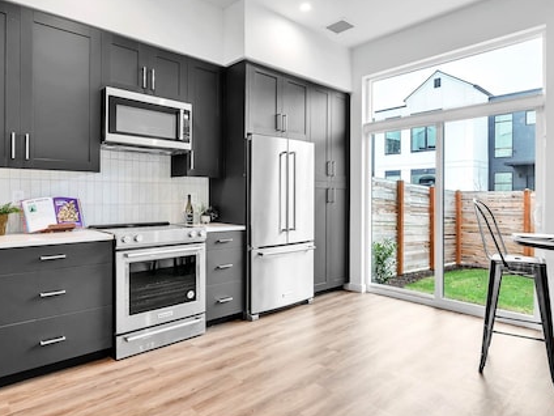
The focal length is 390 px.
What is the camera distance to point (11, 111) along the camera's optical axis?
8.37 feet

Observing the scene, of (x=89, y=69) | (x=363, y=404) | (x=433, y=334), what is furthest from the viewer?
(x=433, y=334)

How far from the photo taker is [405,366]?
9.23 feet

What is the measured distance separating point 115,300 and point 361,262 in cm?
302

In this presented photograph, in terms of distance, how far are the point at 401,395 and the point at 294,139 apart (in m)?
2.64

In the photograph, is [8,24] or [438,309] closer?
[8,24]

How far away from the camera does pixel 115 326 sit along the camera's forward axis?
9.15 feet

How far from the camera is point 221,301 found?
3553 millimetres

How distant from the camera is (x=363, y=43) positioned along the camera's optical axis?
15.6 ft

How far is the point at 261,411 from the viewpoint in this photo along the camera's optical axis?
2.21 meters

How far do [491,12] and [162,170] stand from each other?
11.3 feet

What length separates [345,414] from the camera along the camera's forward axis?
2.22 m

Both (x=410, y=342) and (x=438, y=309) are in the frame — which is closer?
(x=410, y=342)

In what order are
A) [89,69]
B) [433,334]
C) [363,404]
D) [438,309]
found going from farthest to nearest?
[438,309] → [433,334] → [89,69] → [363,404]

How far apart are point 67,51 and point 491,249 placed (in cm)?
436

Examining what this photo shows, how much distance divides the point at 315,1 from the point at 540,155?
247cm

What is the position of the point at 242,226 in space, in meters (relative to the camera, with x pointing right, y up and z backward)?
(-0.34, -0.17, -3.72)

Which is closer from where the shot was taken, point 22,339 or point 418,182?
point 22,339

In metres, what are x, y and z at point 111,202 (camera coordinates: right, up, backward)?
(-1.45, 0.06, -3.35)

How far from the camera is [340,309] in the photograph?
4152 millimetres

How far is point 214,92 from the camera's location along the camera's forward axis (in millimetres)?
3831

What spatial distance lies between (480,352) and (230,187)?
247 cm

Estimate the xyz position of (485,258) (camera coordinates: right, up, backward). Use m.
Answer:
(2.03, -0.48, -4.03)
